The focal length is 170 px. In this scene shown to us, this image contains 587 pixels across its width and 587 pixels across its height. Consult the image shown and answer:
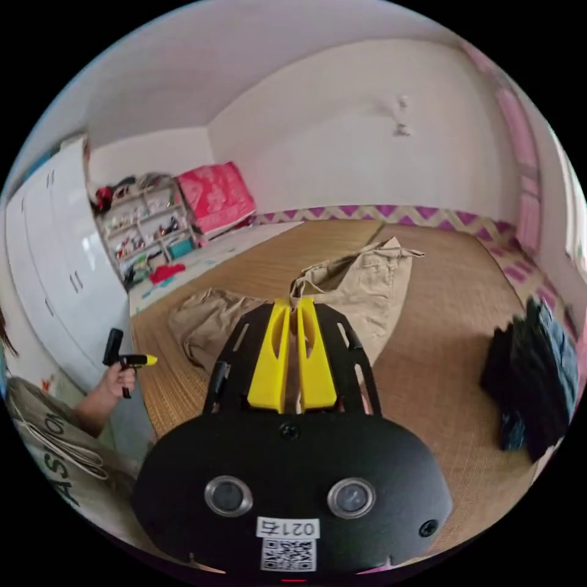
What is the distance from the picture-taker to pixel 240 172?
3426 millimetres

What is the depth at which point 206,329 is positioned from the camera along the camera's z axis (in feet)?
2.701

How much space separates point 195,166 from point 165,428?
5386 mm

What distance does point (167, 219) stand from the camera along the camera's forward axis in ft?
10.505

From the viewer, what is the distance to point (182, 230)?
3393 millimetres

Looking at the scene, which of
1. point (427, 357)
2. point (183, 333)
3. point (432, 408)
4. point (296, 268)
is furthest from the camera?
point (296, 268)

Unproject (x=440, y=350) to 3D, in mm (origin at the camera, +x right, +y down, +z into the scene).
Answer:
(561, 193, 517)

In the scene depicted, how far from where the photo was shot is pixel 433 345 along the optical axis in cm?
54.3

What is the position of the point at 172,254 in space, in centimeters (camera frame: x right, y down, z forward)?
(-283.2, -103.8, 333.3)

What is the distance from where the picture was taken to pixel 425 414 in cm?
36.0

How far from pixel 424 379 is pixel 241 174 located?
187.94 inches

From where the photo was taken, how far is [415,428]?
1.113 ft

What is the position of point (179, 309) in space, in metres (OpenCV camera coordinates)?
(-0.910, 0.071, 1.189)

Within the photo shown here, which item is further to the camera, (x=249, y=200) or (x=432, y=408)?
(x=249, y=200)

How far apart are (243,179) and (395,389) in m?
4.670

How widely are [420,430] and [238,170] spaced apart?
5.014 meters

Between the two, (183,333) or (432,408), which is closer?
(432,408)

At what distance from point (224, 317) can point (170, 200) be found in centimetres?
428.7

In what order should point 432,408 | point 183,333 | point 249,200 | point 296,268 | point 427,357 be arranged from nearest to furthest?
point 432,408 < point 427,357 < point 183,333 < point 296,268 < point 249,200

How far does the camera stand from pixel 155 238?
3.048m

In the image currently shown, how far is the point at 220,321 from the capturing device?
0.852 m

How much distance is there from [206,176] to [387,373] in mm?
4598

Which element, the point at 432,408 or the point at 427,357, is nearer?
the point at 432,408
